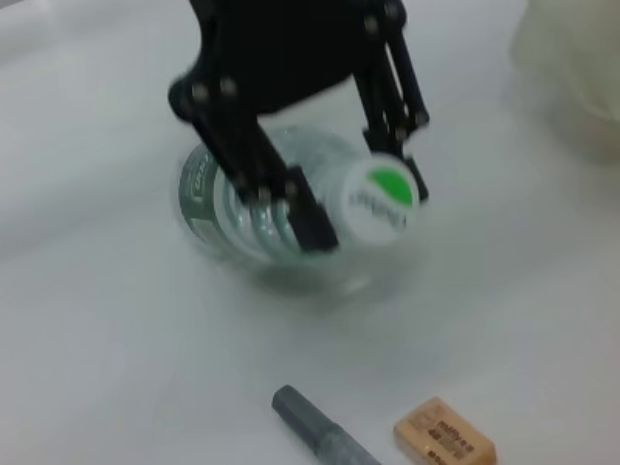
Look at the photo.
The point at (231, 120) sits 34 cm from the camera.
The real-world distance between the point at (95, 113) and the point at (200, 191) is approximately 23 cm.
From the viewpoint, the point at (200, 191) is farther than the point at (392, 200) by approximately 7 cm.
